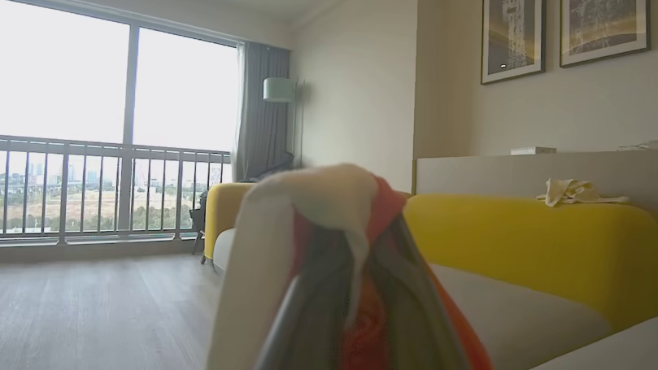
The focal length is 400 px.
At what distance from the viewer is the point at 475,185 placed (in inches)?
74.72

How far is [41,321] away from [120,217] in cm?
147.1

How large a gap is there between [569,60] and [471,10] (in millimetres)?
757

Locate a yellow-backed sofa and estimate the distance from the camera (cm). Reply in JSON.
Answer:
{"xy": [538, 249], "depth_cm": 131.9}

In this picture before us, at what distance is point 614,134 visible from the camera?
159.6 cm

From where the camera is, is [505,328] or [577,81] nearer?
[505,328]

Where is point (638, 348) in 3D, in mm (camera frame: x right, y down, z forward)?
(645, 346, 778)

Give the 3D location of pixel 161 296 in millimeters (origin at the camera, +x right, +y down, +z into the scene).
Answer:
(-904, 601, 2311)

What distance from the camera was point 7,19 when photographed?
2.934 metres

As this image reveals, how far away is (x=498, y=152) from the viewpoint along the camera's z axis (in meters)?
2.110

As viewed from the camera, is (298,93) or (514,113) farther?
(298,93)

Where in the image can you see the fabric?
(359, 329)

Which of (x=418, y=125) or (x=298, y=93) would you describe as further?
(x=298, y=93)

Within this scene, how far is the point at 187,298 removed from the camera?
228.1 cm

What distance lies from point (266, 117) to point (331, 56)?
2.813 ft

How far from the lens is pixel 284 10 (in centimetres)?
346.9

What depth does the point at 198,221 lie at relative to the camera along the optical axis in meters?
3.181

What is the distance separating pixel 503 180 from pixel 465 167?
0.763 feet

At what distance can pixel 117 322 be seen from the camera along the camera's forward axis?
194.3 cm
